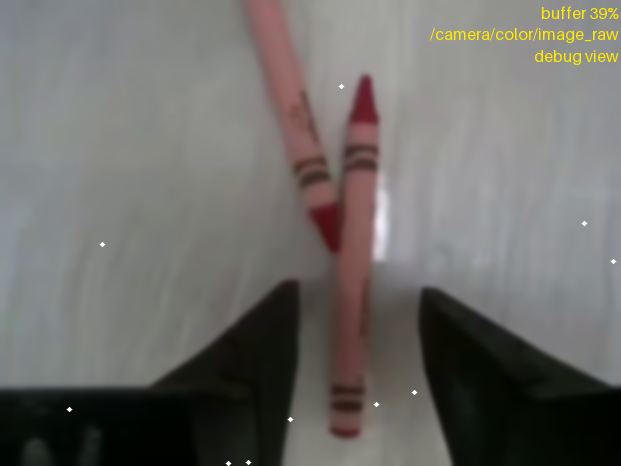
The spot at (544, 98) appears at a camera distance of eleven centimetres.
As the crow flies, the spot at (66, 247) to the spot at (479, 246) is eleven centimetres.
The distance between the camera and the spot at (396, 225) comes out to eleven centimetres.
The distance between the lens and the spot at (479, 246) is eleven centimetres.
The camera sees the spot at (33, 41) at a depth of eleven centimetres.
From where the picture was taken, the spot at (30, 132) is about eleven centimetres away.
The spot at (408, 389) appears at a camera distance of eleven centimetres.
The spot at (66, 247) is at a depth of eleven centimetres.
